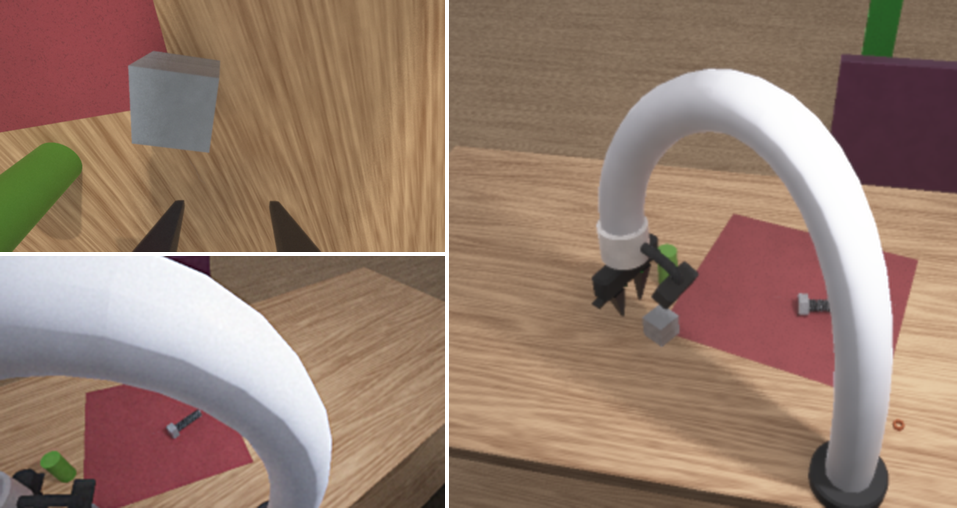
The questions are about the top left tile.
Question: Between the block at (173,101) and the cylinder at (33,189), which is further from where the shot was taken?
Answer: The cylinder.

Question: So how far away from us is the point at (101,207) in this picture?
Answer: The camera is 0.18 m from the point at (101,207).

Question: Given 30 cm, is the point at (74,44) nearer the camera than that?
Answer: yes

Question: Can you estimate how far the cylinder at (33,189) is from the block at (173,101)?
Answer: It comes to 0.09 m.

